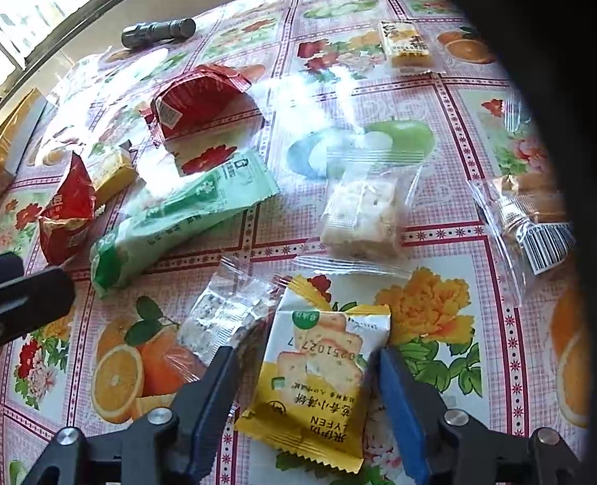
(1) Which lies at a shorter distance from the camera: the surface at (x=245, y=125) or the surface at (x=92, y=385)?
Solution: surface at (x=92, y=385)
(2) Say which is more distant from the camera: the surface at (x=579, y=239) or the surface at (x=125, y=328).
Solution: surface at (x=125, y=328)
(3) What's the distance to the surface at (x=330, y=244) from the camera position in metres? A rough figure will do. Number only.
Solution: 0.14
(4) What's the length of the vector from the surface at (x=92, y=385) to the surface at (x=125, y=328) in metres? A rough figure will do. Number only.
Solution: 0.05
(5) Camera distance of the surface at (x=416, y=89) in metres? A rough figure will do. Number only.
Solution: 0.20
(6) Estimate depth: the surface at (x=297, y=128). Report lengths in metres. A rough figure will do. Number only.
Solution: 0.21
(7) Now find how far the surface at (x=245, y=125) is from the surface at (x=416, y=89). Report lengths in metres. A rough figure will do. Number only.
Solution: 0.12
